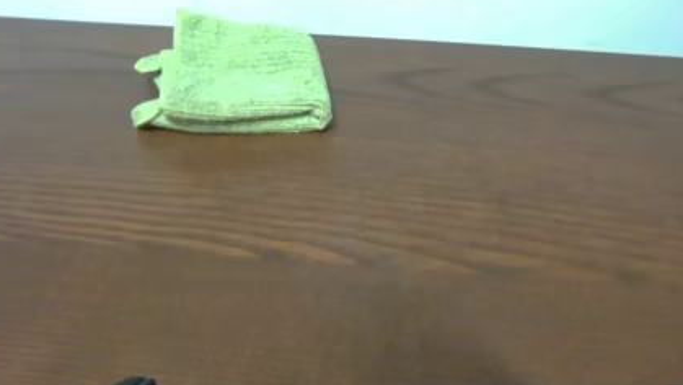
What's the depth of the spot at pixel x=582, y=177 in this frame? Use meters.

0.389 meters.

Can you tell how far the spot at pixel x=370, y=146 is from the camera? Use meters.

0.427 meters.

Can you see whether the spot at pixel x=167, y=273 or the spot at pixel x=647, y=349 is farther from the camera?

The spot at pixel x=167, y=273.

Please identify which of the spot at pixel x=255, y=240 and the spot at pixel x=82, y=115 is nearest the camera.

The spot at pixel x=255, y=240.

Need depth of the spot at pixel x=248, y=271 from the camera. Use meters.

0.323 meters.

